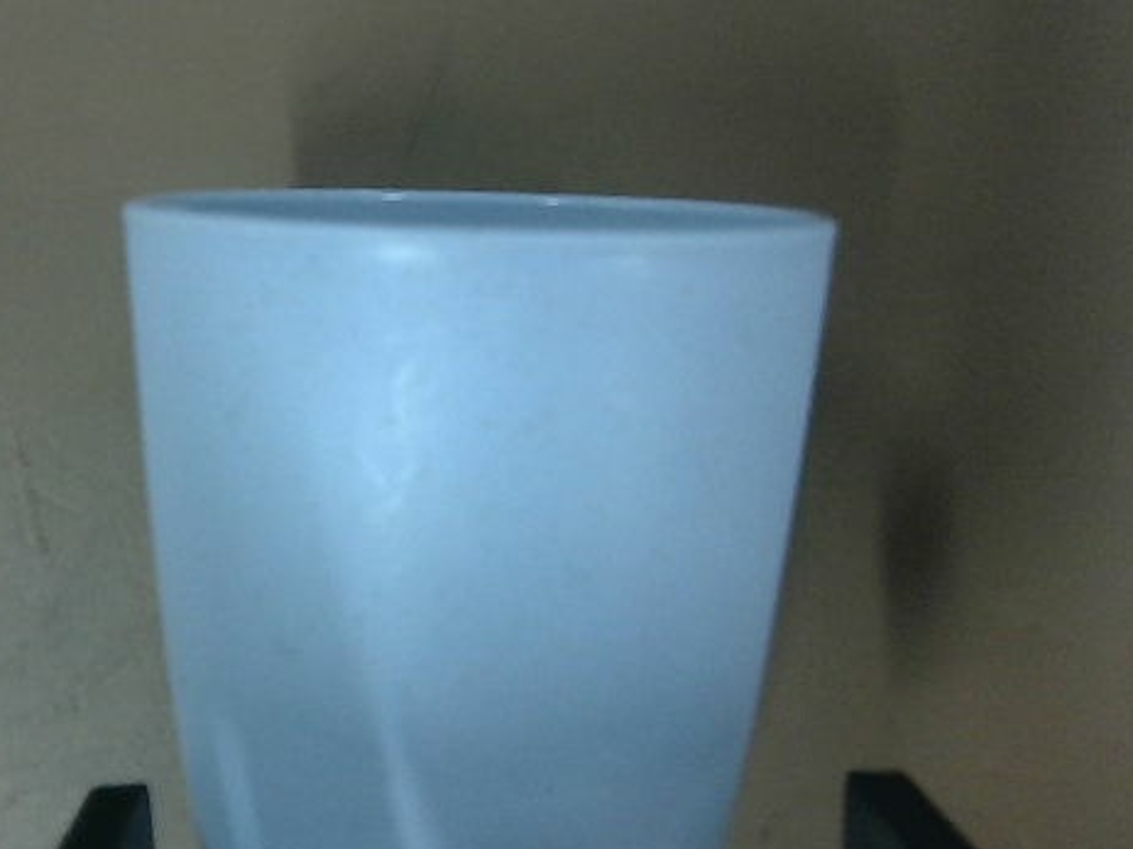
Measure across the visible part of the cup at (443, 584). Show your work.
Physical size: about 6.7 cm
Edges: (160, 584), (776, 584)
Apparent size = 776 - 160 = 616 px
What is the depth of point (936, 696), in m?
0.184
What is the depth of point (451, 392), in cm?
9.8
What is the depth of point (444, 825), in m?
0.112
